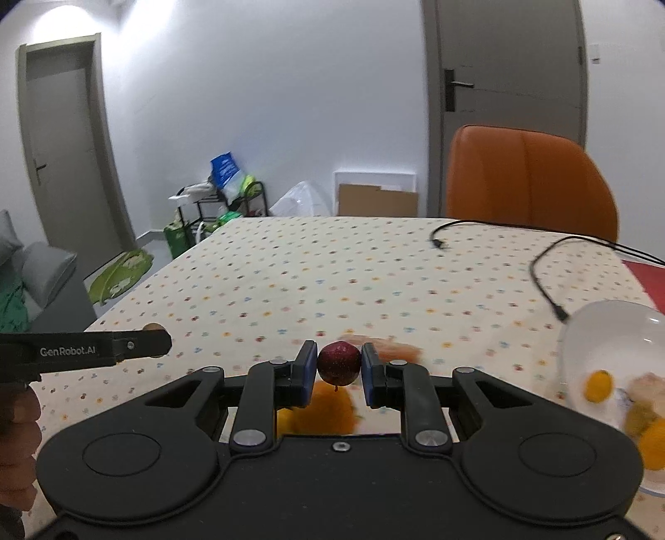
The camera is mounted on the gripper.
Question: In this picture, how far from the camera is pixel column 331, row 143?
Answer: About 1.655 metres.

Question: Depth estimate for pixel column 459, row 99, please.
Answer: About 1.323 metres.

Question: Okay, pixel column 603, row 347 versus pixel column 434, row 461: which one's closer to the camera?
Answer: Pixel column 434, row 461.

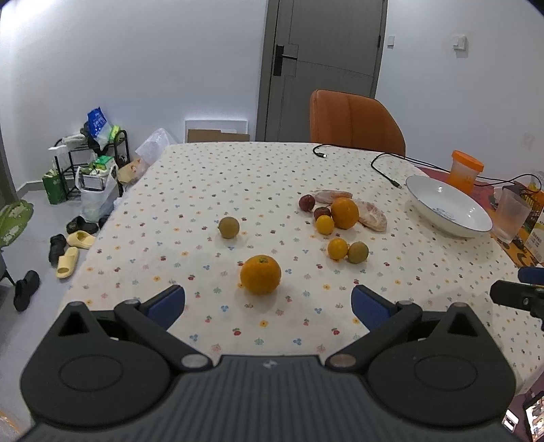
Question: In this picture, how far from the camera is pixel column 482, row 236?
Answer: About 0.388 metres.

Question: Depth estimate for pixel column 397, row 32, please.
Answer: About 1.218 metres.

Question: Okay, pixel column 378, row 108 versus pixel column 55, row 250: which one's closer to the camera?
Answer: Pixel column 378, row 108.

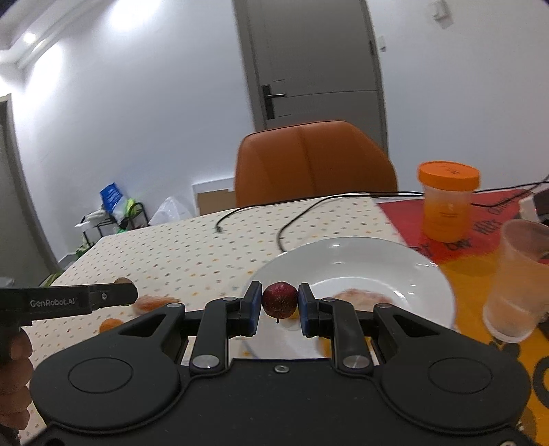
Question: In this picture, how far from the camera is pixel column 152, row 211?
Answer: About 1.893 metres.

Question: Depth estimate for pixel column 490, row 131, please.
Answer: About 0.612 metres.

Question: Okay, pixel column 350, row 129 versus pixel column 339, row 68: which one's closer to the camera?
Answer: Pixel column 350, row 129.

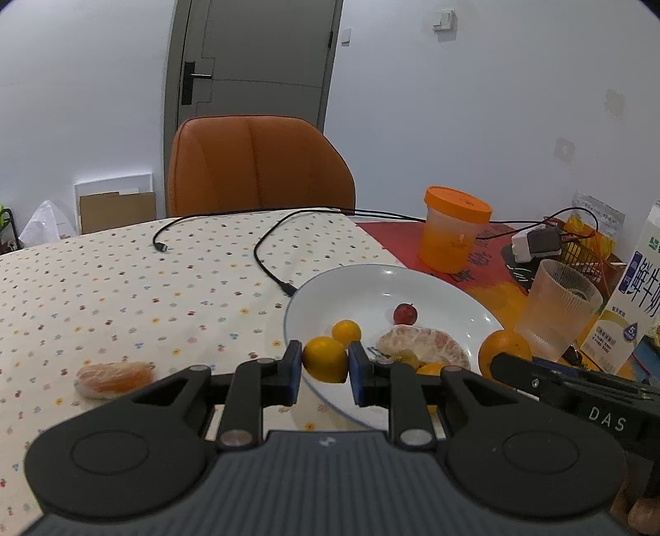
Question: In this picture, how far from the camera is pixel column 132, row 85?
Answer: About 1.079 metres.

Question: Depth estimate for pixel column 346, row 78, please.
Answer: About 1.373 metres.

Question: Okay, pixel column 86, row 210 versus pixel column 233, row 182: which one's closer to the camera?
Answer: Pixel column 233, row 182.

